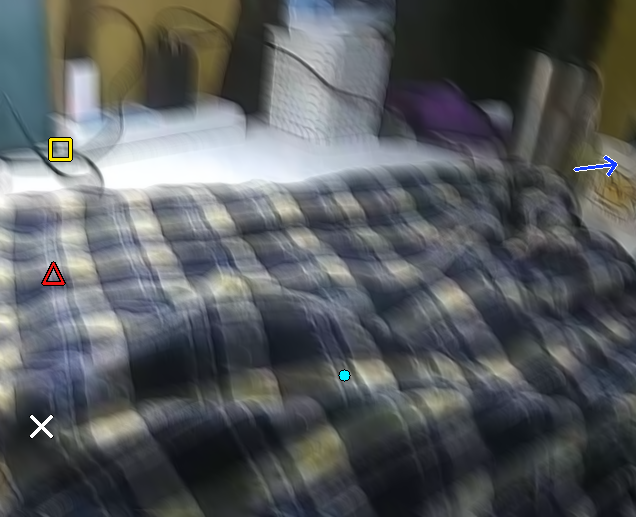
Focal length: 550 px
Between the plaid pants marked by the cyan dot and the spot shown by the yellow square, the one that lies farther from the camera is the spot shown by the yellow square.
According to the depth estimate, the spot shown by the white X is 15.9 cm from the camera.
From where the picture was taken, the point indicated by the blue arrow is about 52.1 cm away.
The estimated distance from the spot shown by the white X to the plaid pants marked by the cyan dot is 10.9 cm.
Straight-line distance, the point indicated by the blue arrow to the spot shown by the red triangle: 53.4 cm.
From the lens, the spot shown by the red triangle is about 28.3 cm away.
